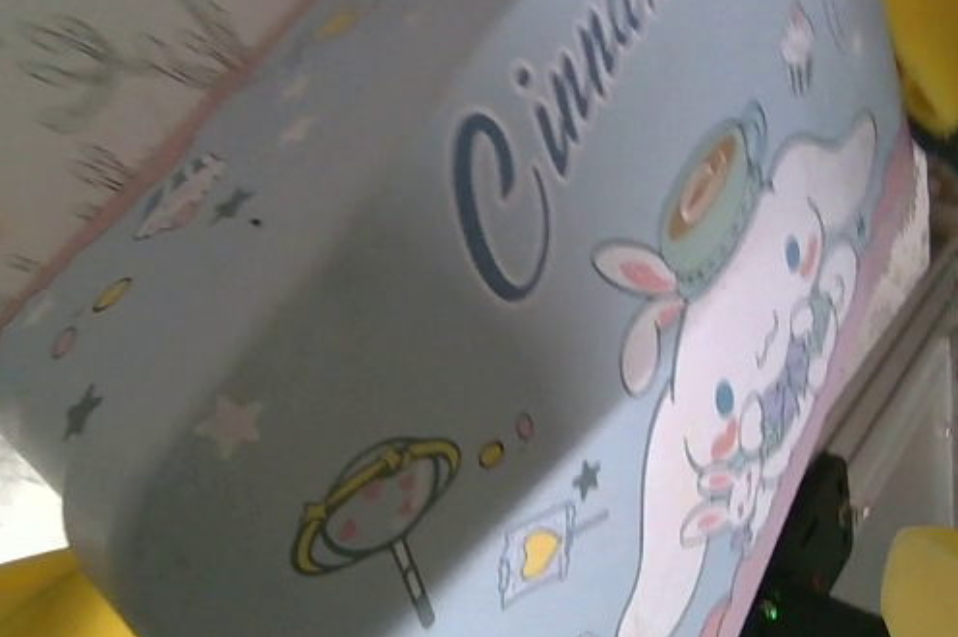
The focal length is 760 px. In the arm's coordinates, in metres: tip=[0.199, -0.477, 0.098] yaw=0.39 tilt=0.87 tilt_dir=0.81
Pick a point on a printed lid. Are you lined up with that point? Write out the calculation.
Printed lid: pixel (514, 271)
Where the gripper would land if lowered straight down: (505, 561)
Offset right in the image ≈ 0.003 m
Offset up in the image ≈ 0.037 m
Image right, in the arm's axes = (cos(yaw), sin(yaw)) = (cos(0.39), sin(0.39)) = (0.925, 0.380)
Image up, in the arm's axes = (-sin(yaw), cos(yaw)) = (-0.380, 0.925)
Move = offset right × image right + offset up × image up = 0.003 × (0.925, 0.380) + 0.037 × (-0.380, 0.925) = (-0.011, 0.035) m
Goal = tip + move = (0.199, -0.477) + (-0.011, 0.035) = (0.188, -0.442) m
Length of the move = √((-0.011)² + 0.035²) = 0.037 m
Lined up (within 0.02 m)? 0.037 ≥ 0.02, so no
